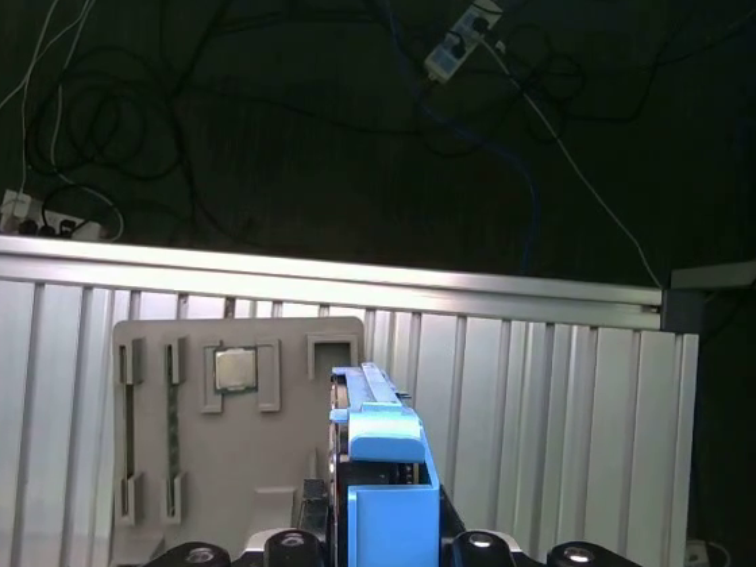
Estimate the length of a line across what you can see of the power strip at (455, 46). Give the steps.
Actual size ≈ 25.1 cm
Endpoints: (430, 78), (492, 1)
Size in pixels = √((492 − 430)² + (78 − 1)²) = 99 px
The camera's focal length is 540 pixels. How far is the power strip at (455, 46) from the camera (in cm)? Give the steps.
Depth = focal length × actual size / size in pixels = 540 × 25.1 / 99 = 136.9 cm
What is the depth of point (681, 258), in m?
1.348
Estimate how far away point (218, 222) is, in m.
1.285
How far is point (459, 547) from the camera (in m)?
0.109
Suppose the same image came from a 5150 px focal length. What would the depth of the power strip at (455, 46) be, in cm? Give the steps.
Depth = focal length × actual size / size in pixels = 5150 × 25.1 / 99 = 1305.7 cm
